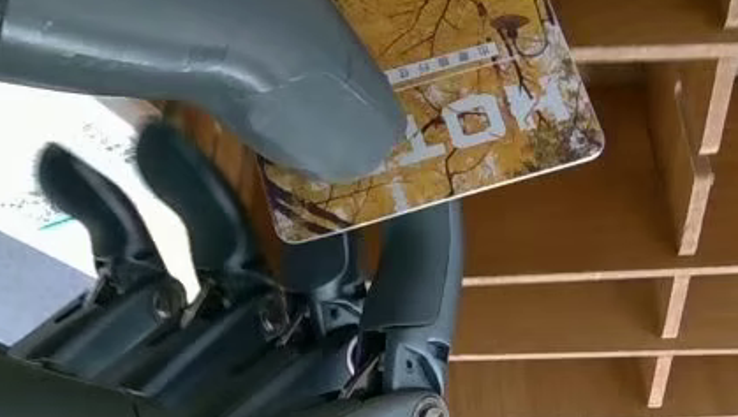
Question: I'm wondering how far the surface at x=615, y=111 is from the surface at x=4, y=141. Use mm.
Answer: Straight line: 190 millimeters.

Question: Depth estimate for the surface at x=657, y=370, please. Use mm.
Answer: About 205 millimeters.

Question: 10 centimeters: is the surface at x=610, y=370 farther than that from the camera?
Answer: yes

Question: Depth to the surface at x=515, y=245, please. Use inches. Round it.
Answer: Looks like 8 inches.

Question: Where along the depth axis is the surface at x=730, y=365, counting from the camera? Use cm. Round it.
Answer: 22 centimeters.

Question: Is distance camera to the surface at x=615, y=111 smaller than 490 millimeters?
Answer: yes

